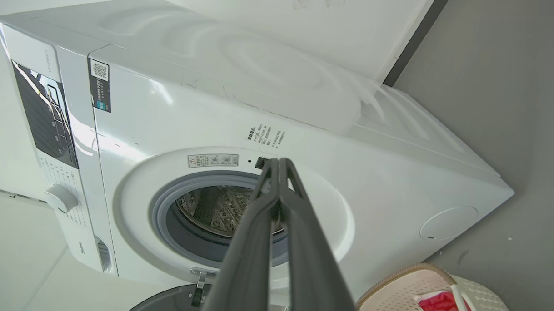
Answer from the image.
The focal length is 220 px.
lens-to-machine at [214, 109] distance:
0.292 m
camera range to the spot at pixel [489, 107]:
0.515 m
lens-to-spot at pixel [29, 74] distance:
0.273 m
the spot at pixel [52, 15] distance from lens:
0.296 m
distance between the spot at pixel [371, 71] and the machine at [214, 109]:
0.810 m
the spot at pixel [505, 304] camera depth:
0.378 m
